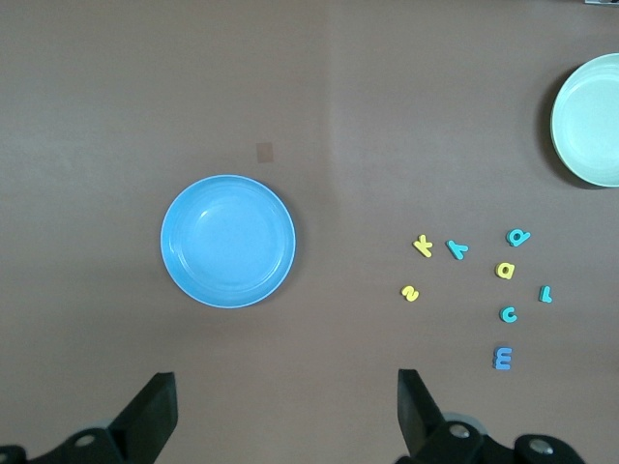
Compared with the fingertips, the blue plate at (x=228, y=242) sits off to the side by 118 millimeters left.
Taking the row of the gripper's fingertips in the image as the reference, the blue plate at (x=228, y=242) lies above it.
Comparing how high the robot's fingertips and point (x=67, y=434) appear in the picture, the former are higher.
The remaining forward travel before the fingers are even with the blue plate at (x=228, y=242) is 409 millimeters.
